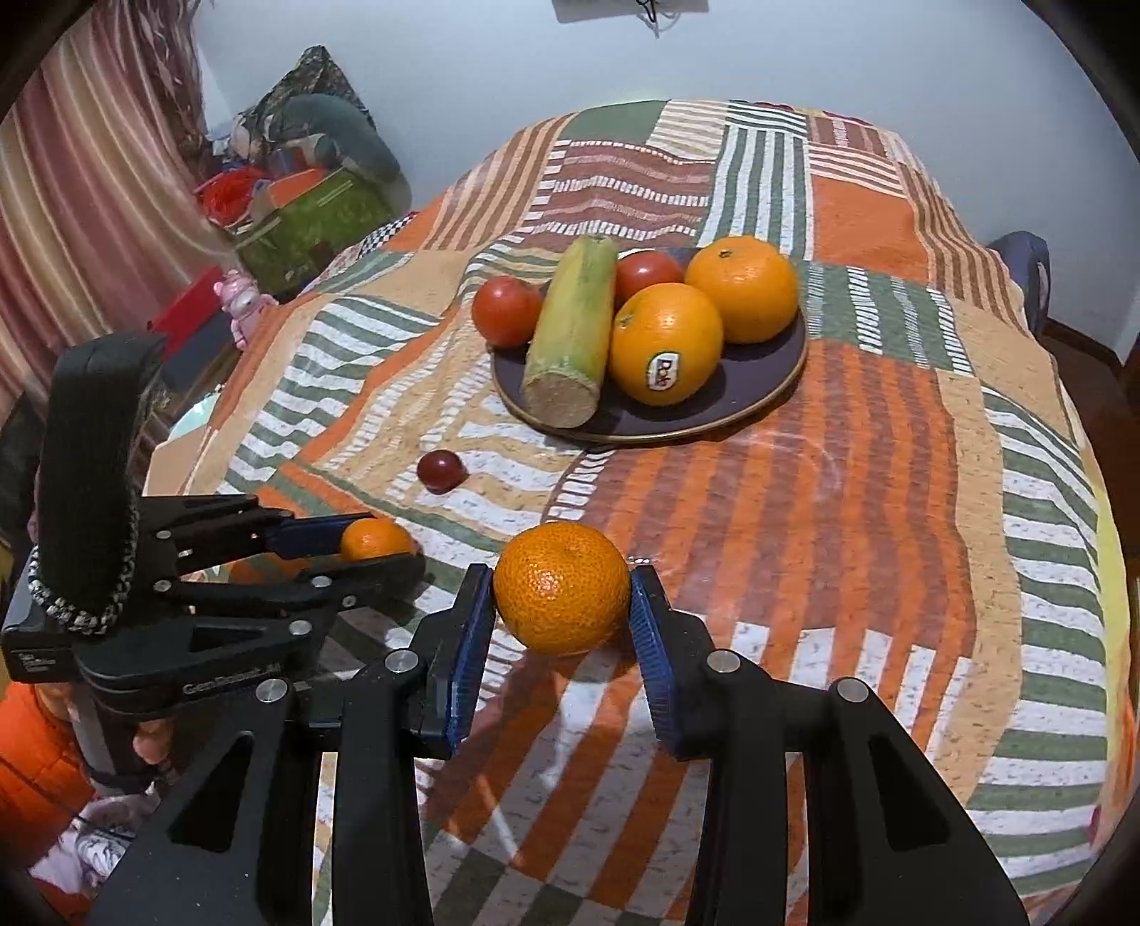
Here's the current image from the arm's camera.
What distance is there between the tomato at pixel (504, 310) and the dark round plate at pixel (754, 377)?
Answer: The distance of the tomato at pixel (504, 310) from the dark round plate at pixel (754, 377) is about 5.7 inches.
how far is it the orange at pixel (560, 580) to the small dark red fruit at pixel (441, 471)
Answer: The Euclidean distance from the orange at pixel (560, 580) to the small dark red fruit at pixel (441, 471) measures 4.9 inches.
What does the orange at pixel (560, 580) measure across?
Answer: For the orange at pixel (560, 580), the width is 1.4 inches.
